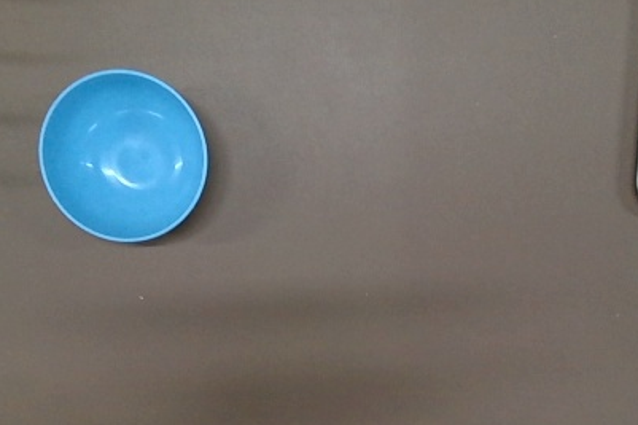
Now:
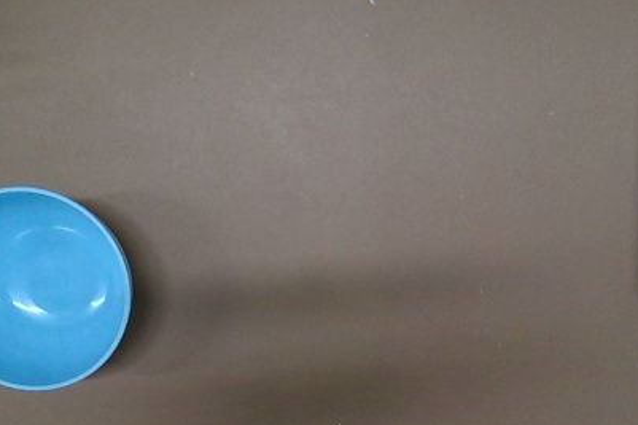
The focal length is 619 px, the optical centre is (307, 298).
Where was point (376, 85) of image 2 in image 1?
[412, 6]
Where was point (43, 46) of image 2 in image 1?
out of view
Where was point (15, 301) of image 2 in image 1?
[105, 170]
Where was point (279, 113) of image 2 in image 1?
[331, 26]
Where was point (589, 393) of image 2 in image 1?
[573, 276]
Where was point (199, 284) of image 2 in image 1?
[257, 168]
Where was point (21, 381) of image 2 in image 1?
[111, 235]
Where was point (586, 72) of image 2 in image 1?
[585, 3]
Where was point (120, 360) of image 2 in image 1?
[189, 226]
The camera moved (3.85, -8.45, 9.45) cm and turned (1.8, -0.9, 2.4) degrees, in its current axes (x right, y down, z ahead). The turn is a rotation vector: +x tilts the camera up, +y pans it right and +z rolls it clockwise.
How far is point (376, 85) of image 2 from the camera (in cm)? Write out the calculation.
Match in image 1: (412, 6)
Lens distortion: small
Corrected for the turn = (412, 6) rotated by (-1.8, 0.9, -2.4) degrees = (409, 24)
Shift in y = 24 - 85 = -61 px
Pixels from centre = 24 - 298 = -274 px
Depth = (focal length * move down - pixels from centre * move ahead) / shift = (619 * (-8.45) - (-274) * 9.45) / (-61) = (-5230.55 - (-2589.3)) / (-61) = -2641.25 / (-61) = 43.3 cm
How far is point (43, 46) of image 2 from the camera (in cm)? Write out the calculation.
Match in image 1: out of view, so can't triangulate
Depth by eye ≈ 42.1 cm
